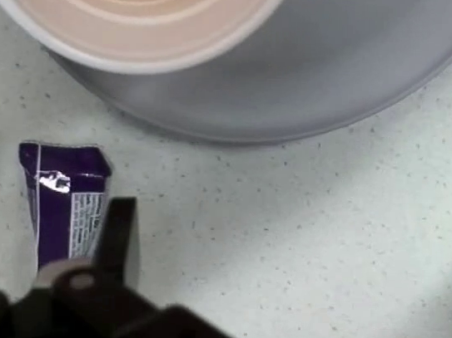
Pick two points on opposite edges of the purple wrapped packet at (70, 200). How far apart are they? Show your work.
Actual size ≈ 4.0 cm
Edges: (29, 207), (107, 195)
Apparent size = √((107 - 29)² + (207 - 195)²) = 79 px
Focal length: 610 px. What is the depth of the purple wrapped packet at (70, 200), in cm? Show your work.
Depth = focal length · actual size / apparent size = 610 · 4.0 / 79 = 30.9 cm
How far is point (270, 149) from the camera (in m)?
0.34
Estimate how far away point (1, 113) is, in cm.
30.5
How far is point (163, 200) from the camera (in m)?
0.34
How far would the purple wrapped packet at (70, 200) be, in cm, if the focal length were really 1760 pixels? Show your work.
Depth = focal length · actual size / apparent size = 1760 · 4.0 / 79 = 89.1 cm
